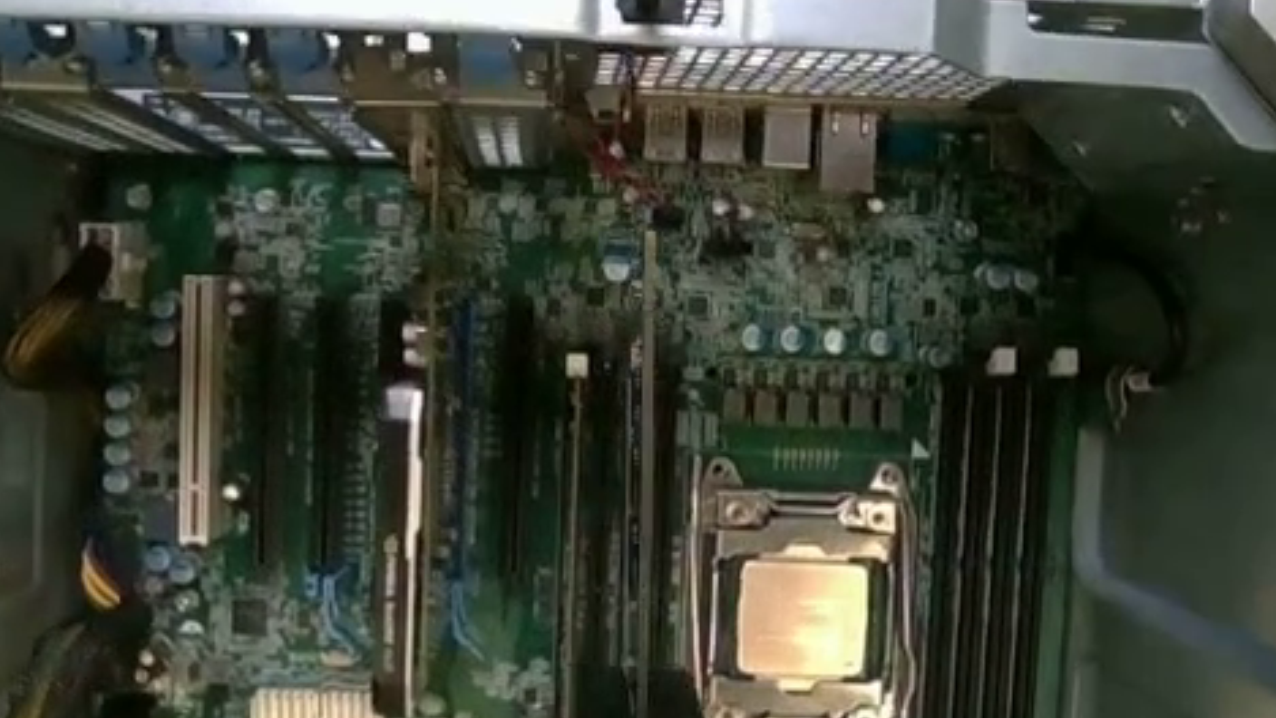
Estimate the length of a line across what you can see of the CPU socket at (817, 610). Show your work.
Physical size ≈ 7.0 cm
Opposite edges: (689, 610), (901, 610)
Size in the image = 901 − 689 = 212 px
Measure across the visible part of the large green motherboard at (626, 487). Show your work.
Physical size ≈ 32.0 cm
Opposite edges: (98, 516), (1063, 464)
Size in the image = √((1063 − 98)² + (516 − 464)²) = 966 px
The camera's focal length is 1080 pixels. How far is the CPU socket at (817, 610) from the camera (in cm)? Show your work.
Depth = focal length × physical size / size in the image = 1080 × 7.0 / 212 = 35.7 cm
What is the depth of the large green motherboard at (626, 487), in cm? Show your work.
Depth = focal length × physical size / size in the image = 1080 × 32.0 / 966 = 35.8 cm
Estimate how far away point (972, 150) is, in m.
0.35
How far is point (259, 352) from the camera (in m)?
0.35
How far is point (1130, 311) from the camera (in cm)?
32.8
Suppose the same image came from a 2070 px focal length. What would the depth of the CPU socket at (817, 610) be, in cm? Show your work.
Depth = focal length × physical size / size in the image = 2070 × 7.0 / 212 = 68.3 cm
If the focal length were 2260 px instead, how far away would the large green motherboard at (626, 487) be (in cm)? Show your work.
Depth = focal length × physical size / size in the image = 2260 × 32.0 / 966 = 74.9 cm
